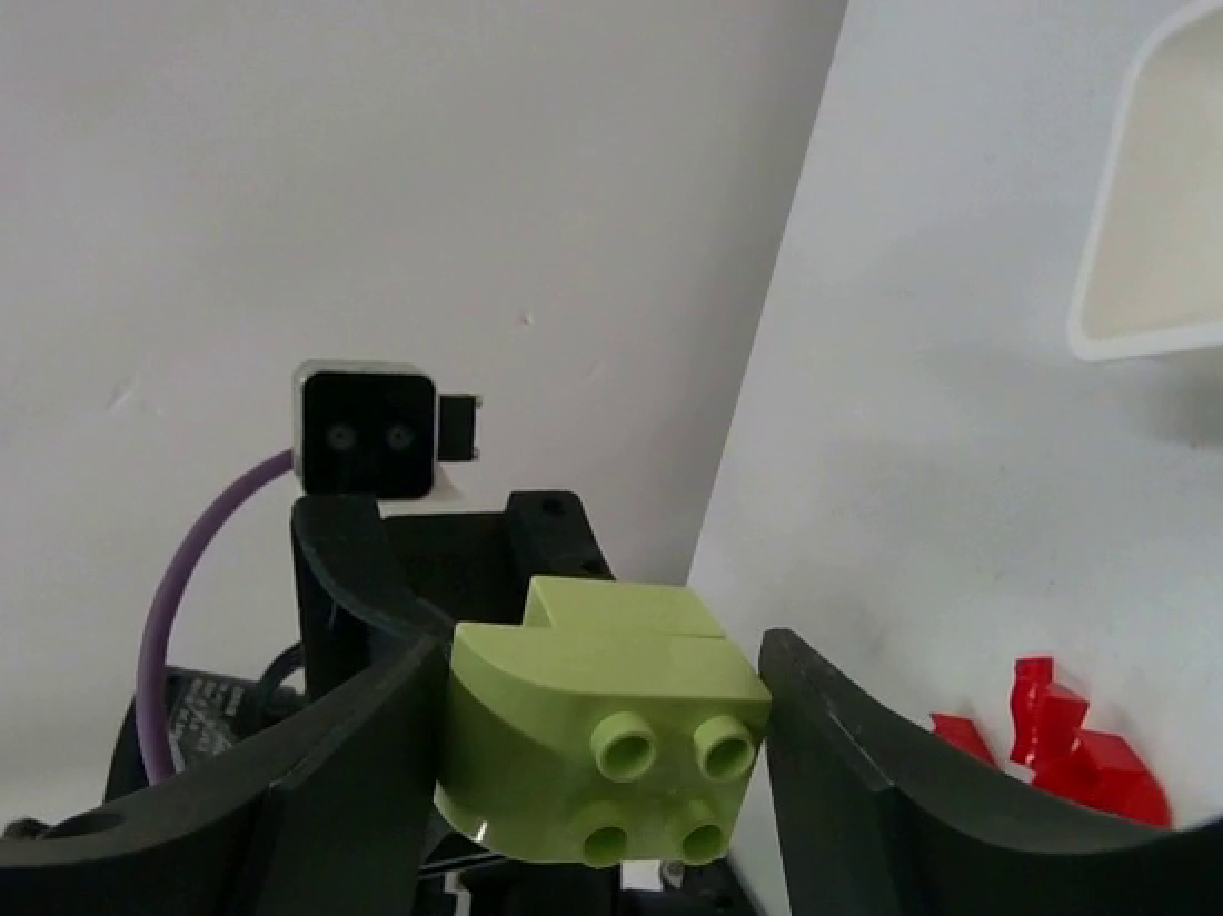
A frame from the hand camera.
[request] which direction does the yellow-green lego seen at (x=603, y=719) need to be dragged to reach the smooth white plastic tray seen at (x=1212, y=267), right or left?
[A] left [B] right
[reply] [B] right
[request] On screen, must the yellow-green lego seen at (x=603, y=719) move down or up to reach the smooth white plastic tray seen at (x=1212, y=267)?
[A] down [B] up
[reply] [B] up
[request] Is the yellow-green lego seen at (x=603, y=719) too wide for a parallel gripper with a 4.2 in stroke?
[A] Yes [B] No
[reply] [B] No
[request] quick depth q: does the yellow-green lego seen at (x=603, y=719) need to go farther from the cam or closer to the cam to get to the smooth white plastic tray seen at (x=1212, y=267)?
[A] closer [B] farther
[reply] [B] farther
